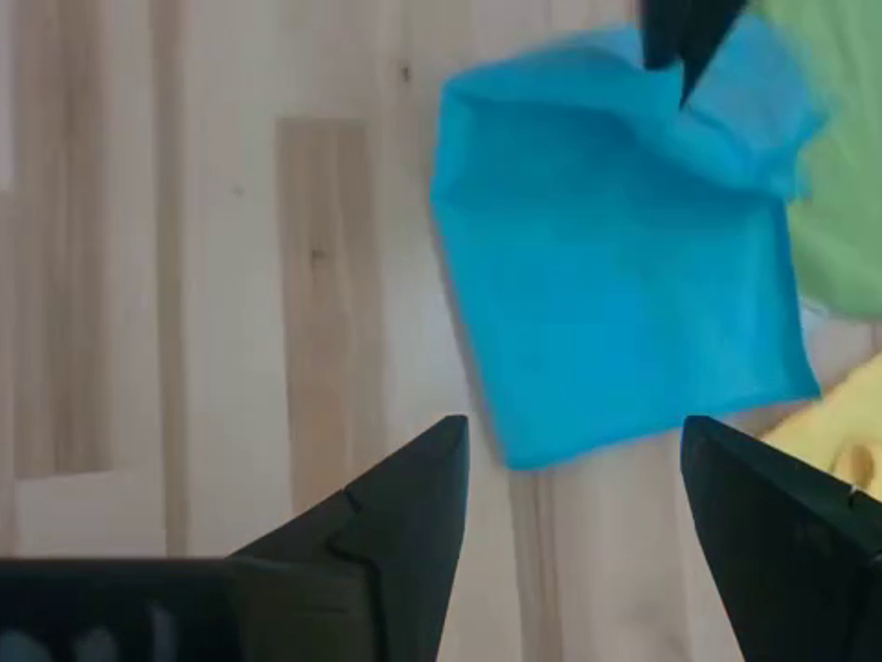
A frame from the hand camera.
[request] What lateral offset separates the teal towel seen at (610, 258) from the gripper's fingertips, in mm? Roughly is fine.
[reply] right by 33mm
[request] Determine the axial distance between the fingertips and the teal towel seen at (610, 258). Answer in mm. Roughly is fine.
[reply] about 193mm
